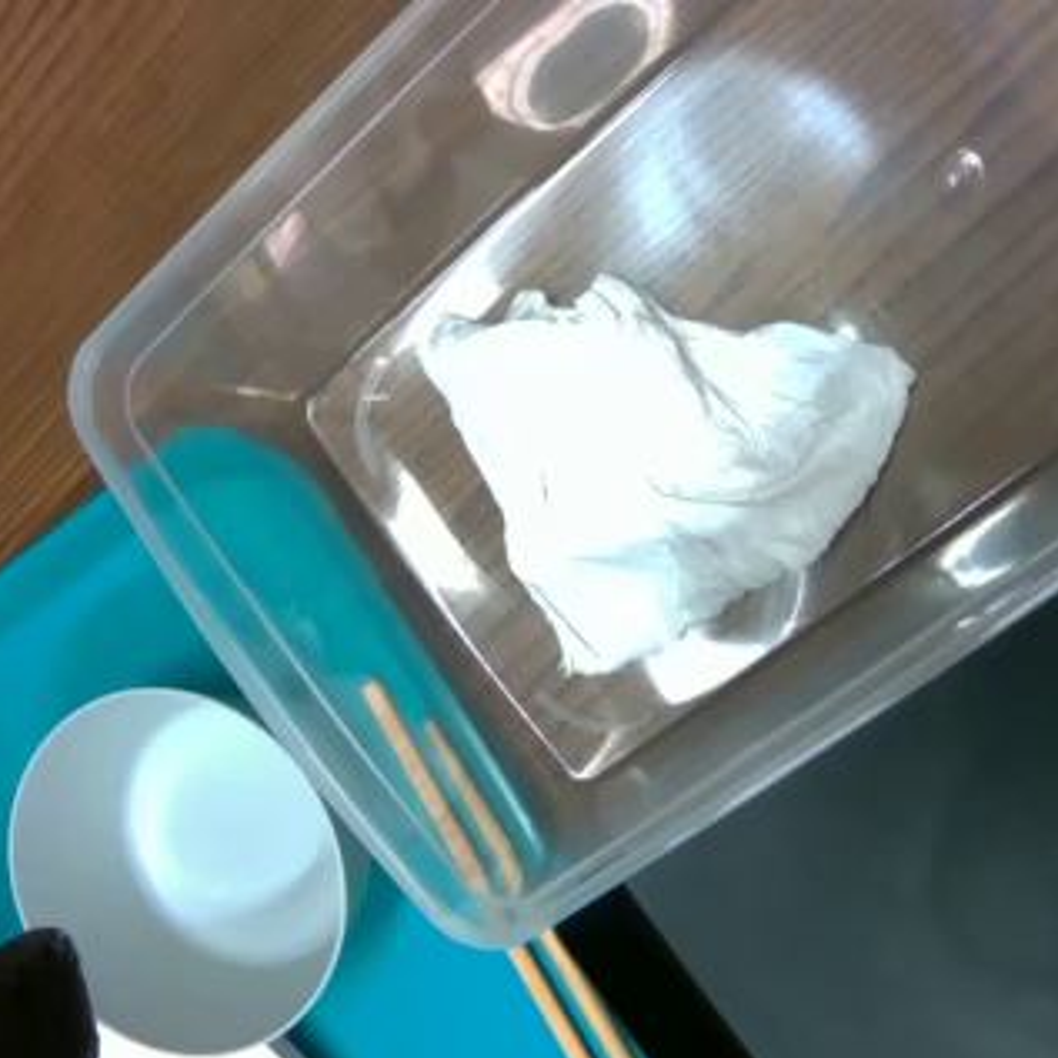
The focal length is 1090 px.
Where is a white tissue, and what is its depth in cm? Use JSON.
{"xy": [682, 438], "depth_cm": 30.7}
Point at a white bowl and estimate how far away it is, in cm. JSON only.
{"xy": [178, 856], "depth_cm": 38.7}
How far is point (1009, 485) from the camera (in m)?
0.315
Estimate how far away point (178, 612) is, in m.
0.381
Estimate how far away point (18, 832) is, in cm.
35.2
